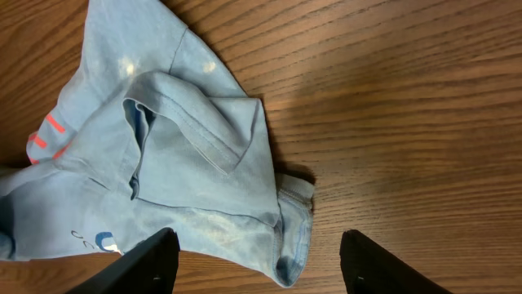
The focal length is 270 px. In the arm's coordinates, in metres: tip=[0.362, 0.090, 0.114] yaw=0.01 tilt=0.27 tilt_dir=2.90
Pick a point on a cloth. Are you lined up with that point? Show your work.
Cloth: pixel (149, 148)
Spot straight below the gripper: (299, 137)
Gap right in the image ≈ -0.109 m
Gap up in the image ≈ -0.007 m
Image right, in the arm's axes = (cos(yaw), sin(yaw)) = (cos(0.01), sin(0.01)) = (1.000, 0.010)
Image up, in the arm's axes = (-sin(yaw), cos(yaw)) = (-0.010, 1.000)
Move = gap right * image right + gap up * image up = -0.109 * (1.000, 0.010) + (-0.007) * (-0.010, 1.000) = (-0.109, -0.008) m
Target = tip + move = (0.362, 0.090) + (-0.109, -0.008) = (0.253, 0.082) m
Length of the move = sqrt((-0.109)^2 + (-0.008)^2) = 0.109 m
Lined up (within 0.02 m)? 0.109 >= 0.02, so no
